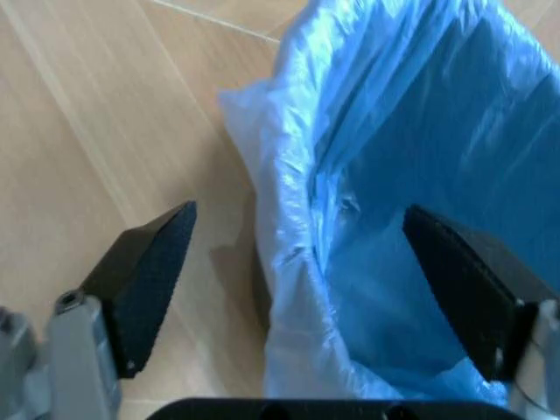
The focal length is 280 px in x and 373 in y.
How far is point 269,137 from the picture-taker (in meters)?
0.140

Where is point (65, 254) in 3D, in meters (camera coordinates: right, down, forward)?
(-0.243, 0.036, 0.320)

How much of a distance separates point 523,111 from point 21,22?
1.826 ft

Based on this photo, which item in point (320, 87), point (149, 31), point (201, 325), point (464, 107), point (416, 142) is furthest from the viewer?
point (149, 31)

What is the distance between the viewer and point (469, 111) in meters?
0.232

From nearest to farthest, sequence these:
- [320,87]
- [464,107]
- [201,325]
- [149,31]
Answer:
1. [320,87]
2. [464,107]
3. [201,325]
4. [149,31]

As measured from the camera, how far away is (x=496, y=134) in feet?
0.754

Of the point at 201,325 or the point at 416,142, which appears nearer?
the point at 416,142

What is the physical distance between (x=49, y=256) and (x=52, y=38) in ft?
0.726

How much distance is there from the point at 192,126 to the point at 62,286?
0.689ft

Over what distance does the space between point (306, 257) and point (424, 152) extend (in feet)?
0.686

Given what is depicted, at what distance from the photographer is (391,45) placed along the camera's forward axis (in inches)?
8.01

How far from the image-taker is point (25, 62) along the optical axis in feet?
1.166

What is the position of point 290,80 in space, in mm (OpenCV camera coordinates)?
(7, -52, 148)

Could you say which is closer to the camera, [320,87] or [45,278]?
[320,87]

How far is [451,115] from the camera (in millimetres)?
242

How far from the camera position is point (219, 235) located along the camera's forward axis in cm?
37.0

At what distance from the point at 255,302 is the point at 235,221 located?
0.275 feet

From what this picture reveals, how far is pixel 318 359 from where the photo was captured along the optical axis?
0.133m

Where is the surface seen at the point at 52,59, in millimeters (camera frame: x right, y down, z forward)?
(-293, -149, 364)

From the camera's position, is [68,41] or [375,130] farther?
[68,41]

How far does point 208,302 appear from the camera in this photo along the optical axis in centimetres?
34.9
